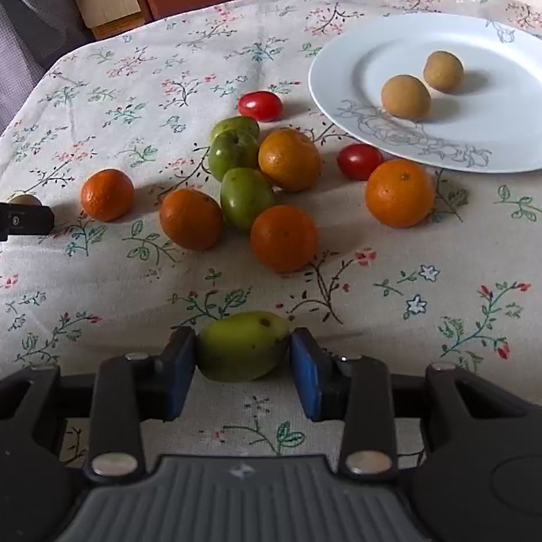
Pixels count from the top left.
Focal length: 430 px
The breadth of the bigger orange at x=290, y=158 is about 0.035 metres.
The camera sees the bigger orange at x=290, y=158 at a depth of 0.217 metres.
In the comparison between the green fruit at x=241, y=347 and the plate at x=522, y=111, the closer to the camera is the green fruit.
